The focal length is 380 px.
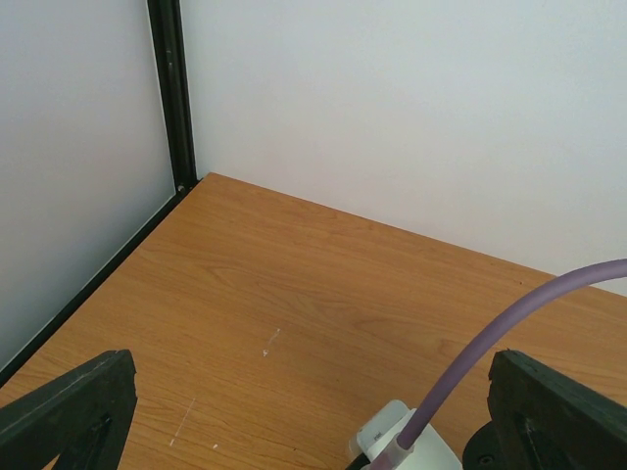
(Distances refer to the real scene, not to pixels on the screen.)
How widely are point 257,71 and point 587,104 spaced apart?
406 millimetres

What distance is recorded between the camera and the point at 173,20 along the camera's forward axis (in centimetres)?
50.1

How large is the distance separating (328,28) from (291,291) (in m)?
0.329

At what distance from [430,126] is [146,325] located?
42.8 cm

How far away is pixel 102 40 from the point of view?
437 mm

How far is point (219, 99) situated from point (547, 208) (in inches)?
19.31

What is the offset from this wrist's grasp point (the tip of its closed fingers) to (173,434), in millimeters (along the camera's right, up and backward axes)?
(-129, -152, -263)

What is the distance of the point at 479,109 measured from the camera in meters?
0.466

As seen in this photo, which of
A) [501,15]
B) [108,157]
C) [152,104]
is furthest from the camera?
[152,104]

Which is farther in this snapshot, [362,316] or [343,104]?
[343,104]

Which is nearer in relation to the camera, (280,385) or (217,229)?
(280,385)

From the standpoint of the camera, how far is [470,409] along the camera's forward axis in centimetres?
41.4

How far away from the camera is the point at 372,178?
1.890ft

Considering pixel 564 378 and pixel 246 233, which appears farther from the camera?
pixel 246 233

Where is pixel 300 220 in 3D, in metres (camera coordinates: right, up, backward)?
(-0.015, 0.026, -0.605)

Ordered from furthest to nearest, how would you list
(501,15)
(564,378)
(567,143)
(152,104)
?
(152,104) > (567,143) > (501,15) > (564,378)

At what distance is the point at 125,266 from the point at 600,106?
59.7cm

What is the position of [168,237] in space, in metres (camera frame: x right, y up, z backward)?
(-0.201, 0.000, -0.543)

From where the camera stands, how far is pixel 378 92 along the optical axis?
1.616 ft

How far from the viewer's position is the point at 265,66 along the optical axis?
0.517m

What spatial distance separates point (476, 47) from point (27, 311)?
0.602m

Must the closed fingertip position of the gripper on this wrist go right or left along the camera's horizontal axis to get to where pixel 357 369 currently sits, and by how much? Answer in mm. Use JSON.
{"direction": "right", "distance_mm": 53}

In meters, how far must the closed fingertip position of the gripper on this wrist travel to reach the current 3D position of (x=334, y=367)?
0.354

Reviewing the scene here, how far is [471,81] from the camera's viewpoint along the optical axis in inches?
17.70

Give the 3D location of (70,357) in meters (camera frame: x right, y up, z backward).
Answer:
(-0.252, -0.127, -0.399)

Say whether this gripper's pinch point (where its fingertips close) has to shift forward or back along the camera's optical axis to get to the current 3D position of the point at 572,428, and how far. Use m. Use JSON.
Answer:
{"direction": "back", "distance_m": 0.029}

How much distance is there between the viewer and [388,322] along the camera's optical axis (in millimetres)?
484
